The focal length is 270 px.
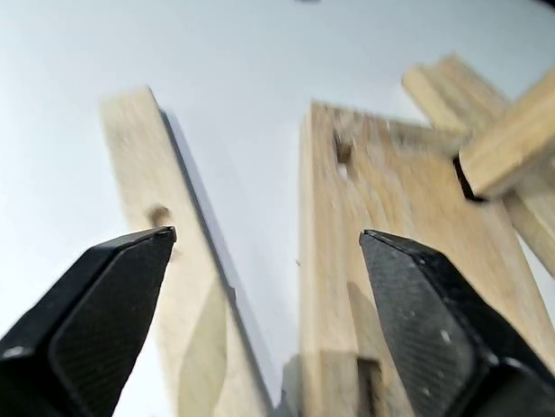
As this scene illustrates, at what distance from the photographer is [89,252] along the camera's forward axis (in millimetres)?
67

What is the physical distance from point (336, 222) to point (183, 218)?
3.24 inches

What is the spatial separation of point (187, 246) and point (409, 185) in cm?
15.0

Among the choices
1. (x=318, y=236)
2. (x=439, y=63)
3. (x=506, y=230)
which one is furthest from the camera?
(x=439, y=63)

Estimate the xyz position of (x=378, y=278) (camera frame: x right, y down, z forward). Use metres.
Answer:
(0.032, 0.023, 0.086)

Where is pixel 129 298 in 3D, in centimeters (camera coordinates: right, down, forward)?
(-3.9, 2.4, 7.0)

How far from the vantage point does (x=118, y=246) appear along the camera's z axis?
2.73 inches

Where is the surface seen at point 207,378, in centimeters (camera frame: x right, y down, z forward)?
(-2.9, 7.1, 10.9)

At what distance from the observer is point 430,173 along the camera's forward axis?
200mm

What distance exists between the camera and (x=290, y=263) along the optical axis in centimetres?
15.8

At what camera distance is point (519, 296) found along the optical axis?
6.45 inches

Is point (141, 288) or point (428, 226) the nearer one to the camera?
point (141, 288)

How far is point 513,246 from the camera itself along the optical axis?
184 millimetres

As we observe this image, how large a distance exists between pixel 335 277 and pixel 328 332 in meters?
0.026

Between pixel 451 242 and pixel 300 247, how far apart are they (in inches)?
3.84

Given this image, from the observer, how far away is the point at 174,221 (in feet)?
0.462

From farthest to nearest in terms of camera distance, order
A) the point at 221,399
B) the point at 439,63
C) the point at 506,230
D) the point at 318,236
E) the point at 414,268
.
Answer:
the point at 439,63 > the point at 506,230 > the point at 318,236 > the point at 221,399 > the point at 414,268

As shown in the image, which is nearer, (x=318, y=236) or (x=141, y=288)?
(x=141, y=288)

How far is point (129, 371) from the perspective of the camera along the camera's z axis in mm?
70

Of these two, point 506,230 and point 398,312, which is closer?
point 398,312

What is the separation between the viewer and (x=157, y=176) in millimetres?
152

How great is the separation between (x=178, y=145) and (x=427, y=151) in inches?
7.15
